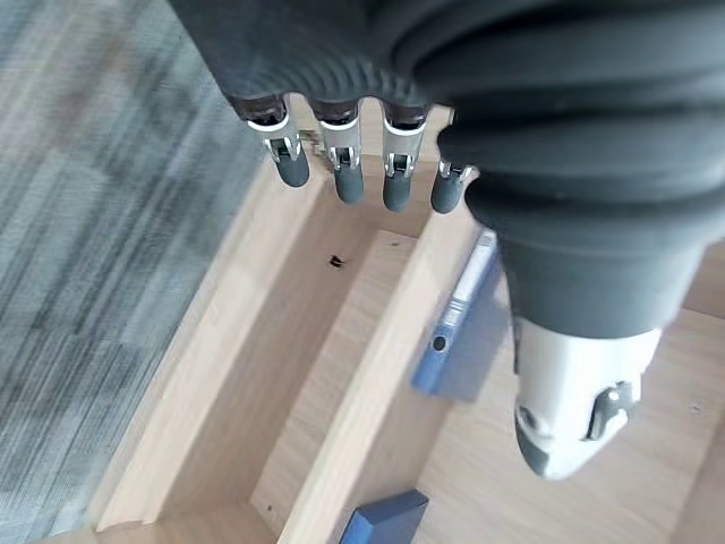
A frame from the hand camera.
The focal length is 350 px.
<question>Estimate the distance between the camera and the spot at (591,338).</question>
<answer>6.5 cm</answer>
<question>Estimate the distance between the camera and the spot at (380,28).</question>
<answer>6.2 cm</answer>
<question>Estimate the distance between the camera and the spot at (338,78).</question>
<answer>8.1 cm</answer>
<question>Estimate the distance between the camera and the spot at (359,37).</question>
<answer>6.8 cm</answer>
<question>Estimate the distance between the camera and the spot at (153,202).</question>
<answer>59.8 cm</answer>
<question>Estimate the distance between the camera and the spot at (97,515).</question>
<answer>64.0 cm</answer>
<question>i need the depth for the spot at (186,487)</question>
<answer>74.3 cm</answer>
